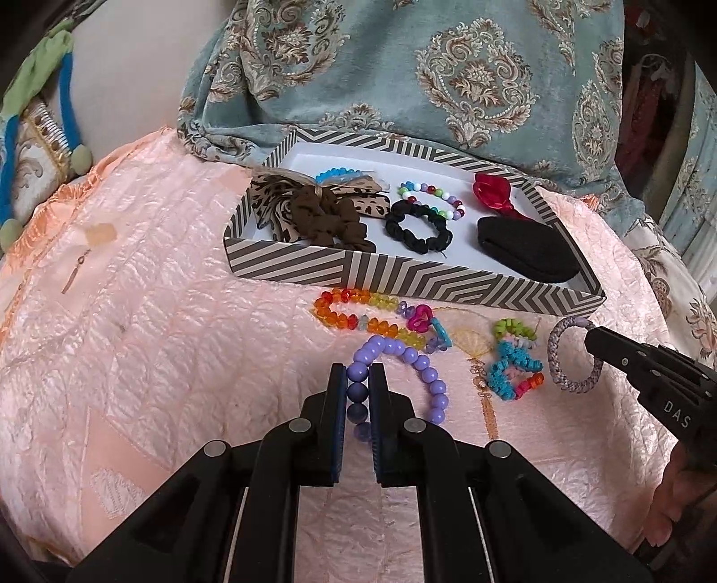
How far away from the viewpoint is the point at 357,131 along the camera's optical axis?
0.334m

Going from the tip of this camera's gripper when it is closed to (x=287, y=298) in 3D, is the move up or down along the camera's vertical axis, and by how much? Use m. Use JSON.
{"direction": "up", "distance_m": 0.037}

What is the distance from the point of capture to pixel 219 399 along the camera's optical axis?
0.124m

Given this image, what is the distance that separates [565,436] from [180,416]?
0.234 metres

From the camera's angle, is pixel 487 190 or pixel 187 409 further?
pixel 487 190

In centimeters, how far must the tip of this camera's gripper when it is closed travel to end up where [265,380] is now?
5.0

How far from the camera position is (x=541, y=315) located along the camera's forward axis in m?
0.203

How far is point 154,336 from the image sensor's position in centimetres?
13.3

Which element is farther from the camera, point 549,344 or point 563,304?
point 563,304

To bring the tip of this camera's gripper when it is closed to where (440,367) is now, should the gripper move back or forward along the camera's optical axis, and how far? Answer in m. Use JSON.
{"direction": "forward", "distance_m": 0.031}

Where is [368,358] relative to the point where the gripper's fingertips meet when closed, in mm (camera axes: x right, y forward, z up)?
(5, 3, 6)

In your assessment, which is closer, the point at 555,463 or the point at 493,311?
the point at 555,463

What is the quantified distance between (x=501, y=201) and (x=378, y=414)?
0.297 meters

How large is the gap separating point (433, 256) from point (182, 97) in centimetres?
43.4

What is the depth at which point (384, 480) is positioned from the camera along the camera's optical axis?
67 mm

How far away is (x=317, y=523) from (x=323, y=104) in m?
0.462

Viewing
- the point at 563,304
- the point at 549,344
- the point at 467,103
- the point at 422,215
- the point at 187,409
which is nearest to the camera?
the point at 187,409

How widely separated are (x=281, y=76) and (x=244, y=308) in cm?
37.1

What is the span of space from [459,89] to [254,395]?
1.549ft

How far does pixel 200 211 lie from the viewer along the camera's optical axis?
0.212 metres

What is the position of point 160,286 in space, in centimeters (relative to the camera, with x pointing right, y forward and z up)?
(-13.7, 15.4, 1.0)

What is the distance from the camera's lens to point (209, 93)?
279mm

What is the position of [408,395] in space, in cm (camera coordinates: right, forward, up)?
(2.8, 14.6, -5.3)

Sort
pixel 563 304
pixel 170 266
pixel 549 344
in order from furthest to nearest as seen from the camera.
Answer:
pixel 563 304, pixel 170 266, pixel 549 344

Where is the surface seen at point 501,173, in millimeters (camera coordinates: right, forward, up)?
(202, 322, 180)

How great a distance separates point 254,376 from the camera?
0.448 feet

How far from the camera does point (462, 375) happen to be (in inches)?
6.25
